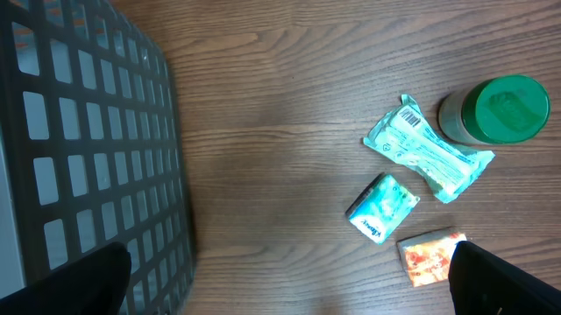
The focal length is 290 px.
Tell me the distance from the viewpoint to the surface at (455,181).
Roughly 0.319 m
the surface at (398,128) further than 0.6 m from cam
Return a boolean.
False
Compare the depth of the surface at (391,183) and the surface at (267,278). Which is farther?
The surface at (267,278)
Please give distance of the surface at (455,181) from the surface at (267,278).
Roughly 0.267 m
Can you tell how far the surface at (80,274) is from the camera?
Roughly 0.067 m
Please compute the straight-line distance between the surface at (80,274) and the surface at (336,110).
Roughly 0.333 m
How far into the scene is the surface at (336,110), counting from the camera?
Roughly 0.366 m
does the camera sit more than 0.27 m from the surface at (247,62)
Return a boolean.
True
